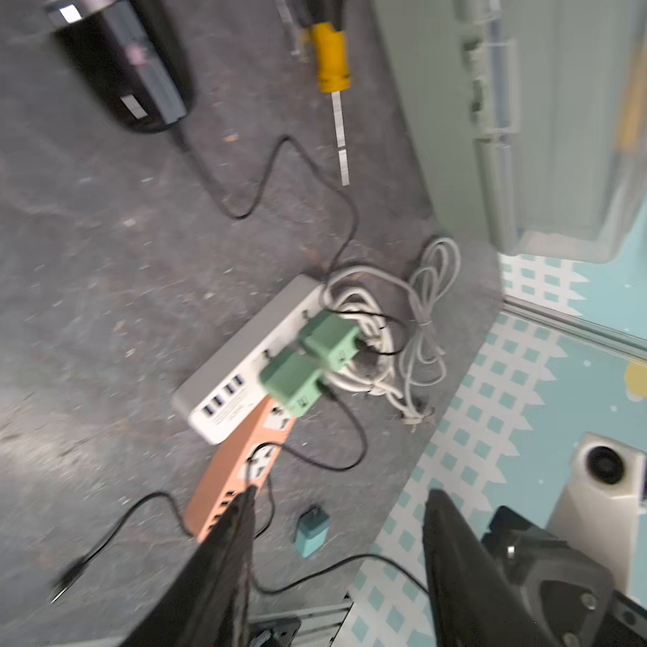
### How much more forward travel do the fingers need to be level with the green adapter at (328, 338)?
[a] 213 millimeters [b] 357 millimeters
[a]

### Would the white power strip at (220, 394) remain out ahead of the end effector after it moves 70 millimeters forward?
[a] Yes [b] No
[a]

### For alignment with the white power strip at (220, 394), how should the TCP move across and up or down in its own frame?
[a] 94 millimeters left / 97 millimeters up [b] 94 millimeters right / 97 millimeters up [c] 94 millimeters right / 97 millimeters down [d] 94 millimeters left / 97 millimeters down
[d]

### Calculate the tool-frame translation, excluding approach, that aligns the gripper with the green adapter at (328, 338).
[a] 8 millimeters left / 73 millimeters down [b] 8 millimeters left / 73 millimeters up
[a]

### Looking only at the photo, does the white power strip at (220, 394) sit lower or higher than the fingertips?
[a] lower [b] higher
[b]

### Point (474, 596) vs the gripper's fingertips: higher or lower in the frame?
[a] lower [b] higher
[a]

